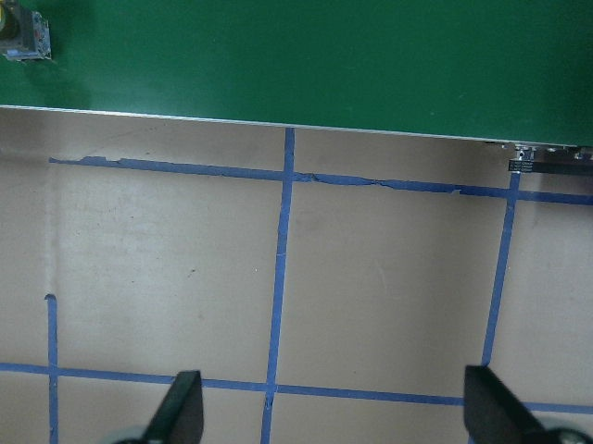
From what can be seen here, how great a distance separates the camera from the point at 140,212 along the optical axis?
0.46 meters

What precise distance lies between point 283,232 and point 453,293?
0.20 m

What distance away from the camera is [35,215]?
45.8 cm

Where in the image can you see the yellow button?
[1,17]

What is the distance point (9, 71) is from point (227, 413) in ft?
1.33

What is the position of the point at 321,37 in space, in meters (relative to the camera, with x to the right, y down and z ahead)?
(0.019, -0.157, 0.365)

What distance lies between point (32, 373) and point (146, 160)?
278mm

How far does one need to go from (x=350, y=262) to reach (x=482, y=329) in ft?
0.55

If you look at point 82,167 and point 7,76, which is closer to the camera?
point 7,76

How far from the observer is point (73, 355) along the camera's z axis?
482 millimetres

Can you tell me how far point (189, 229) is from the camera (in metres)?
0.46

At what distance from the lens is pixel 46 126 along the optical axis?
0.44 m

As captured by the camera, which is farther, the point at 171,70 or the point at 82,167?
the point at 82,167

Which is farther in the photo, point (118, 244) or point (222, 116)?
point (118, 244)

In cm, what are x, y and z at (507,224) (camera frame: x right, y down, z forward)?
(22.3, 0.2, 45.9)

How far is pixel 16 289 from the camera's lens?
0.47 m

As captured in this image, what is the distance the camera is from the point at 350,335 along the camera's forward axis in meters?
0.48

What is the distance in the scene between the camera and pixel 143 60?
367 mm
